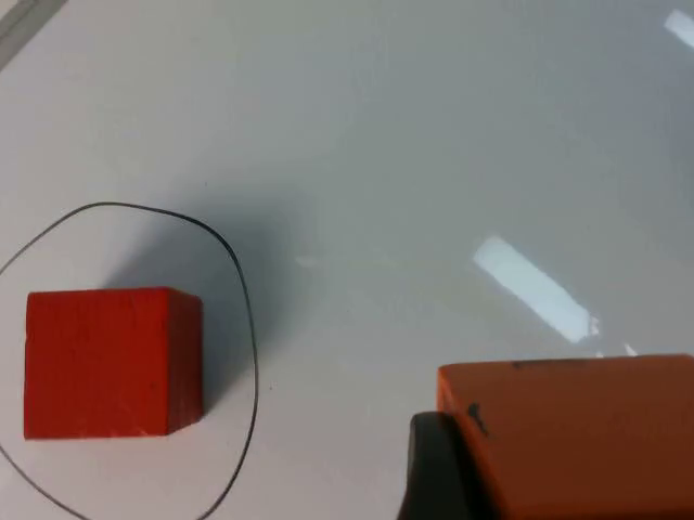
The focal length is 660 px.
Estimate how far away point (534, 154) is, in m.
0.300
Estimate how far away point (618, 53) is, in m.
0.308
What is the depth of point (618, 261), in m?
0.290
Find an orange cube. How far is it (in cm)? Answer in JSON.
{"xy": [575, 432], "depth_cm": 9.3}
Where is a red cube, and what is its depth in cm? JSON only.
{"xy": [110, 363], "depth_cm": 22.5}
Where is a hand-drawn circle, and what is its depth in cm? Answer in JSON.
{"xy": [244, 315], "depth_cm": 28.8}
